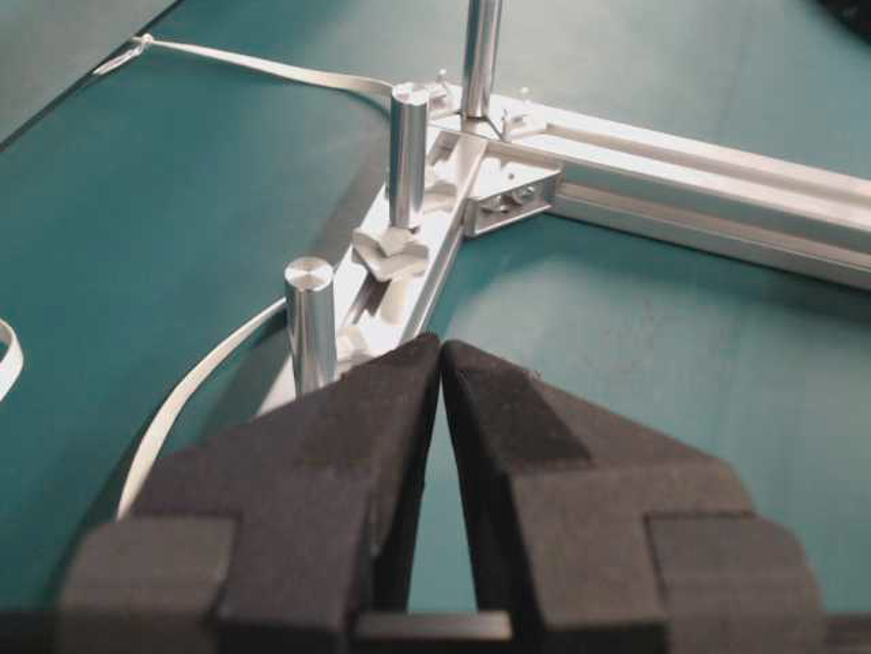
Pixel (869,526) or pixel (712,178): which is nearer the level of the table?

Pixel (869,526)

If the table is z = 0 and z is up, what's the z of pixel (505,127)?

Approximately 0.037 m

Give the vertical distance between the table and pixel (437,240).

Approximately 0.029 m

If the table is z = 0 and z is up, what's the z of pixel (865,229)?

Approximately 0.032 m

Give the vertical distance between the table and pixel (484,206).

Approximately 0.018 m

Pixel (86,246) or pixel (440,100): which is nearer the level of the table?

Pixel (86,246)

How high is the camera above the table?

Approximately 0.232 m

